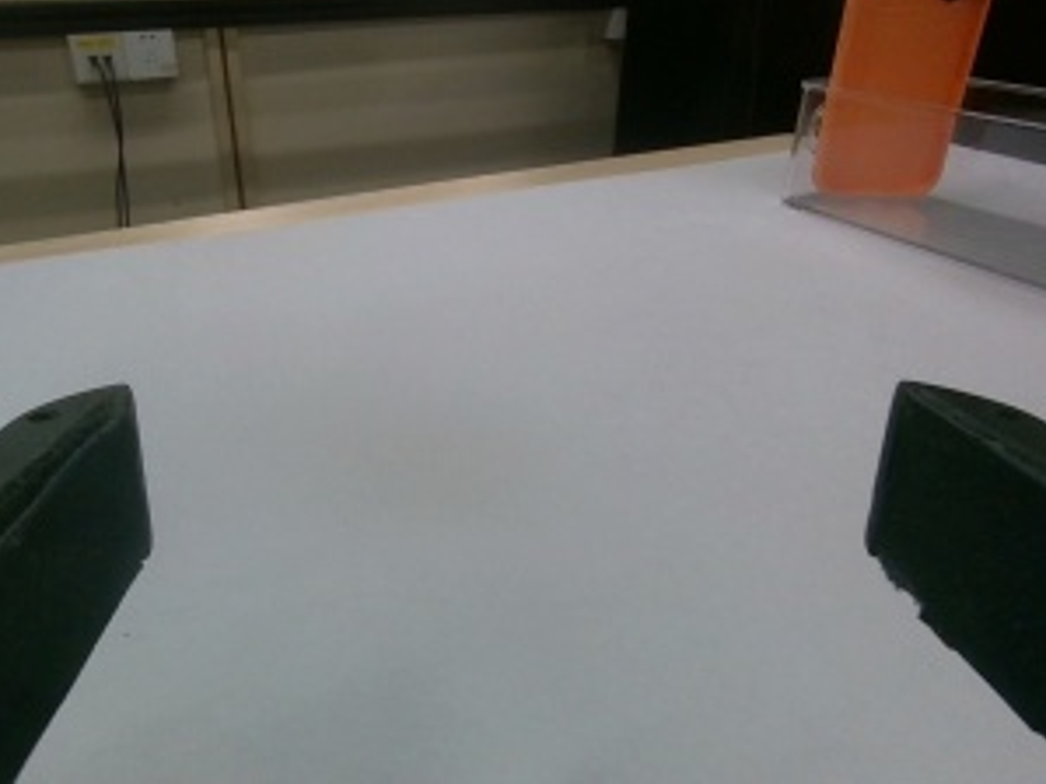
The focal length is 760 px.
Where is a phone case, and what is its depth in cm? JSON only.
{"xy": [918, 12], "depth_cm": 42.9}
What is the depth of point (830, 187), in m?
0.465
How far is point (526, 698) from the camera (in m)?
0.177
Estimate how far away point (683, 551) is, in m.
0.218
